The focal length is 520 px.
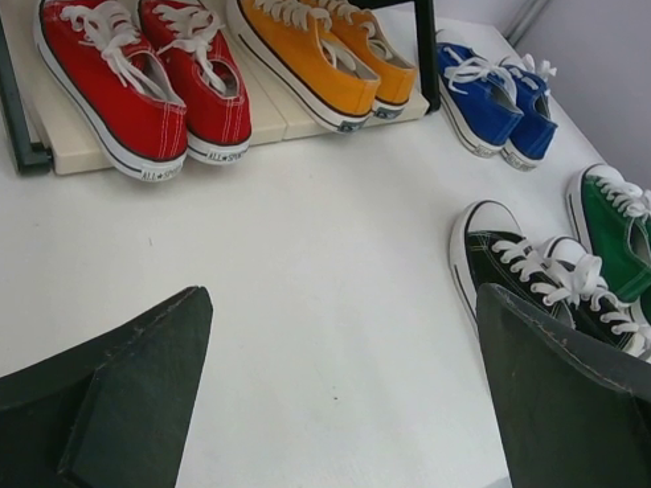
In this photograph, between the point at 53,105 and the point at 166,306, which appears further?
the point at 53,105

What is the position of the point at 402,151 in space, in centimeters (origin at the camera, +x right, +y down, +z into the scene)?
(9.7, -11.6, 64.5)

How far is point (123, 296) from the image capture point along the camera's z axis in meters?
0.402

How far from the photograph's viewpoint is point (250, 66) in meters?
0.587

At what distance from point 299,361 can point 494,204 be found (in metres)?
0.296

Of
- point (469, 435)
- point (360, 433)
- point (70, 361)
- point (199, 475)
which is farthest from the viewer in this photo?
point (469, 435)

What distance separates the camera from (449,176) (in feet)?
2.139

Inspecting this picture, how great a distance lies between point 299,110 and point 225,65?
0.117 meters

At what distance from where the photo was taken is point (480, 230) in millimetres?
550

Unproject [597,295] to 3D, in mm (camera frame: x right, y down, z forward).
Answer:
(276, 52, 516)

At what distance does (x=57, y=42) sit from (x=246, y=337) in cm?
30.7

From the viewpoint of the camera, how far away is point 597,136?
0.896 m

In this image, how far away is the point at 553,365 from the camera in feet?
0.303

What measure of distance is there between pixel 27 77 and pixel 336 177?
1.013 feet

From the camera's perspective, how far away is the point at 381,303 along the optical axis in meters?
0.492

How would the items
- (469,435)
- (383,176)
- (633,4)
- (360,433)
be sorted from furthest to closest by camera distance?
(633,4)
(383,176)
(469,435)
(360,433)

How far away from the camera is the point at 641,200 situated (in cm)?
64.6

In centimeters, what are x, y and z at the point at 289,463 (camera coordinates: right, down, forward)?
(-2.6, 15.8, 37.6)

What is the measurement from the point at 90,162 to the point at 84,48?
0.101m

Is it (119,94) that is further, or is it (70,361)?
(119,94)

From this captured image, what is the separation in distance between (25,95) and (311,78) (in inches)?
10.70

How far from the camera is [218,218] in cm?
47.8

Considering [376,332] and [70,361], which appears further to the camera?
[376,332]
